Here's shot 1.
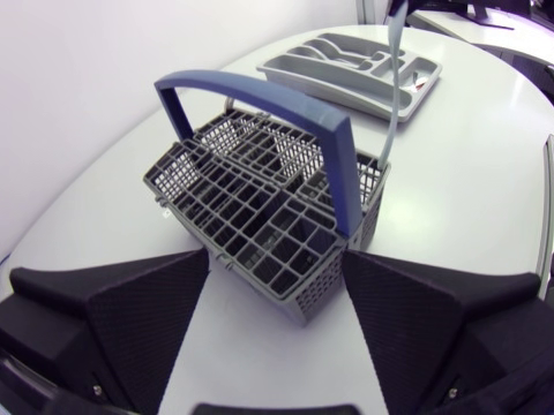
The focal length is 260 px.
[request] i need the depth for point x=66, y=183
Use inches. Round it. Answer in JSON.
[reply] {"value_in": 21}
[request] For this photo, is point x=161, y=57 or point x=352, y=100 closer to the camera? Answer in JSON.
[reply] {"value": "point x=352, y=100"}
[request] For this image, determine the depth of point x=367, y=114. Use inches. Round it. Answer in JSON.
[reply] {"value_in": 17}
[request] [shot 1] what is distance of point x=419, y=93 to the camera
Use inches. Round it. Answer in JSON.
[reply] {"value_in": 16}
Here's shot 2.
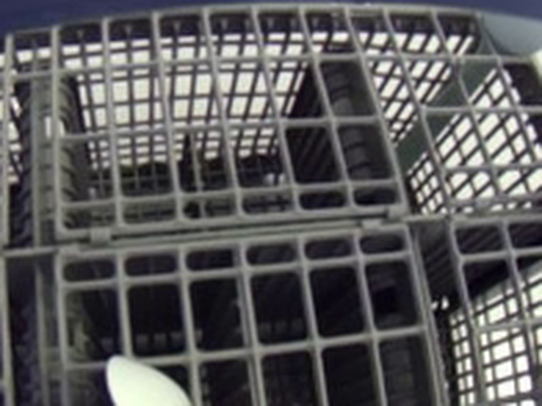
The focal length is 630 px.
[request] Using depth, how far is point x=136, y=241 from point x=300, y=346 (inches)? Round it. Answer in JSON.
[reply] {"value_in": 2}
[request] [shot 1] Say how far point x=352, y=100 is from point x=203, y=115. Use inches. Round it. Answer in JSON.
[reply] {"value_in": 13}
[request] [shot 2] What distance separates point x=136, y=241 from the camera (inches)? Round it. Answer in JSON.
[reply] {"value_in": 6}
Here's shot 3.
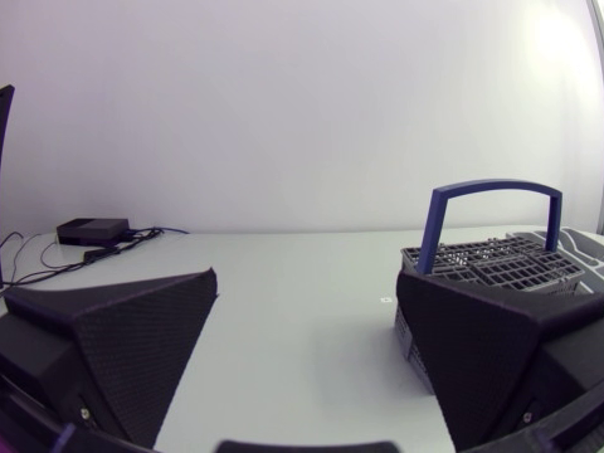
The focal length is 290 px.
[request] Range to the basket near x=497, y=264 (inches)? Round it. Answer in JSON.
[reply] {"value_in": 10}
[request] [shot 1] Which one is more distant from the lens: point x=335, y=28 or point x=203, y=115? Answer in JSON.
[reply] {"value": "point x=335, y=28"}
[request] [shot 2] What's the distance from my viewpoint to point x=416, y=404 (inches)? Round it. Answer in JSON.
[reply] {"value_in": 6}
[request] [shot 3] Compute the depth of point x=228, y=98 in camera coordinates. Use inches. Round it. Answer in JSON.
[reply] {"value_in": 27}
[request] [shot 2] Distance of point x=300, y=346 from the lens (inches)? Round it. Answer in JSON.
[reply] {"value_in": 6}
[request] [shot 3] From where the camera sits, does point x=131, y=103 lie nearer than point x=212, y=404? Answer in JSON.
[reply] {"value": false}
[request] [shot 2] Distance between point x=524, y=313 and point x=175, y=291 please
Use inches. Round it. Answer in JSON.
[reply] {"value_in": 4}
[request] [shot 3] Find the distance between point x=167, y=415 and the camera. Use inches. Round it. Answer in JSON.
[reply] {"value_in": 9}
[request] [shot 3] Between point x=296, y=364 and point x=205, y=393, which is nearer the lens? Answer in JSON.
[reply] {"value": "point x=205, y=393"}
